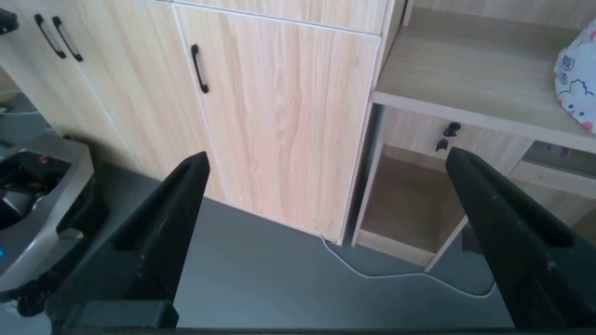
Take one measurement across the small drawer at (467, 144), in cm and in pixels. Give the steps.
True size ≈ 26.8 cm
Edge pixels: (382, 123), (520, 157)
Size in pixels = √((520 - 382)² + (157 - 123)²) = 142 px
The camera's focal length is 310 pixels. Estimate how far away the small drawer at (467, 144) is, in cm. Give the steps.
Depth = focal length × true size / size in pixels = 310 × 26.8 / 142 = 58.5 cm
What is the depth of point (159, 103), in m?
0.83
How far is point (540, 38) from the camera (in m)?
0.71
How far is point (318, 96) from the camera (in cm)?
63.1
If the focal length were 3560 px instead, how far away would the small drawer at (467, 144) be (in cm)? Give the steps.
Depth = focal length × true size / size in pixels = 3560 × 26.8 / 142 = 671.9 cm
